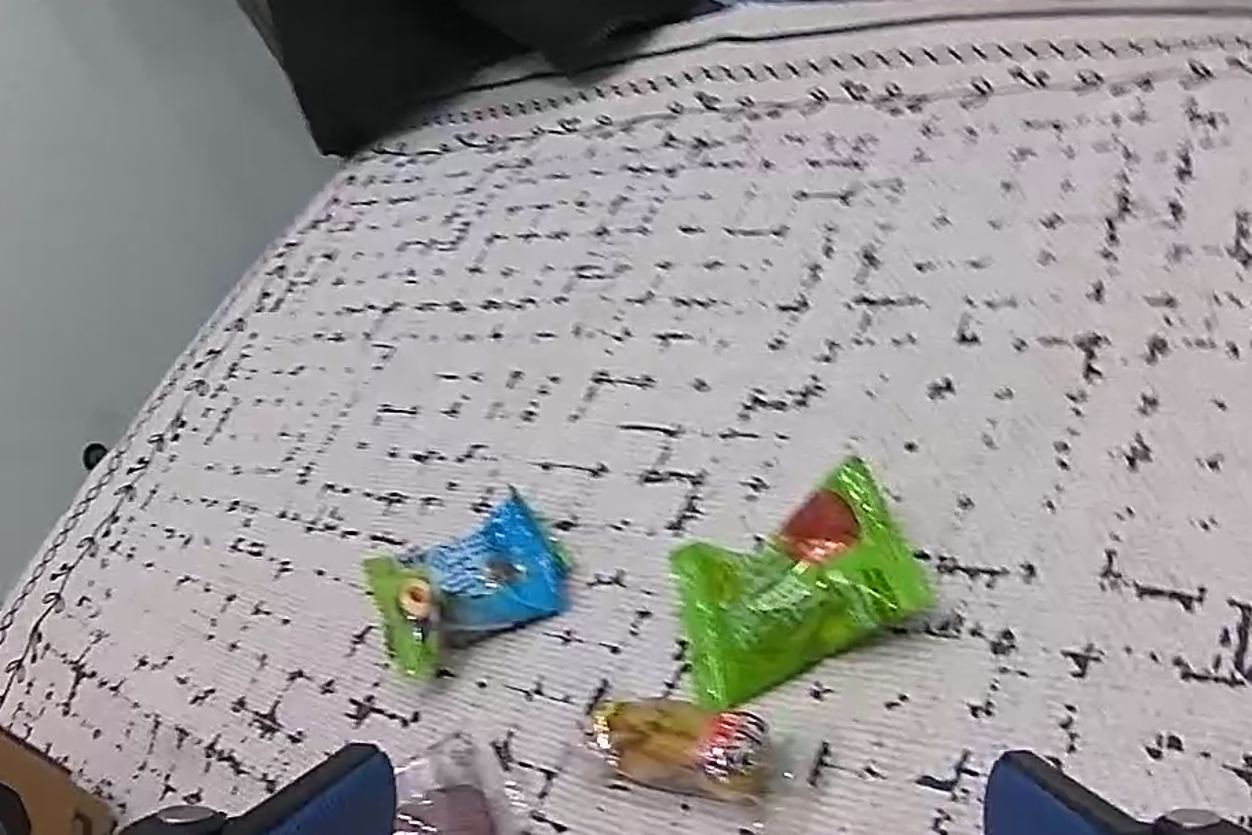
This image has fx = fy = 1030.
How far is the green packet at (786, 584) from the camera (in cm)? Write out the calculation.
True size ≈ 6.0 cm
Edge pixels: (685, 637), (899, 527)
Size in pixels = sqrt((899 - 685)^2 + (637 - 527)^2) = 241 px
Depth = focal length * true size / size in pixels = 1030 * 6.0 / 241 = 25.6 cm
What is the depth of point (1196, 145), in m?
0.307
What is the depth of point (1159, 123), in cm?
32.3
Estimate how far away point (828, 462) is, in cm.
29.4
